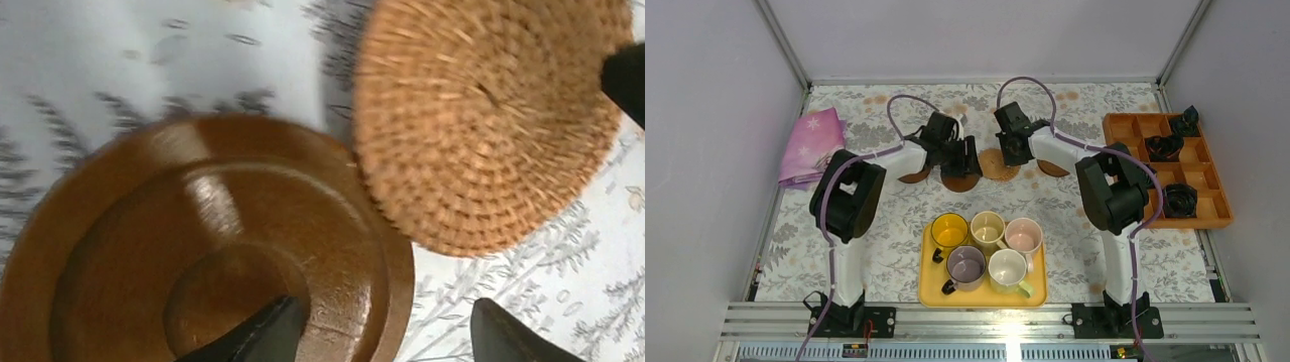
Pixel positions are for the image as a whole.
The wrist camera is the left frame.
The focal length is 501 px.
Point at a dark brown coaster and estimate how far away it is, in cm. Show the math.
Position in the image: (200, 273)
Edges: (19, 239), (406, 318)
Span in pixels = sqrt((406 - 19)^2 + (318 - 239)^2) = 395 px
Actual span: about 10.7 cm
Depth = focal length * actual span / span in pixels = 501 * 10.7 / 395 = 13.6 cm
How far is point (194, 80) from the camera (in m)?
0.12
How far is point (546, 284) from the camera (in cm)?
21.2
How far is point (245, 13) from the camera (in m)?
0.12
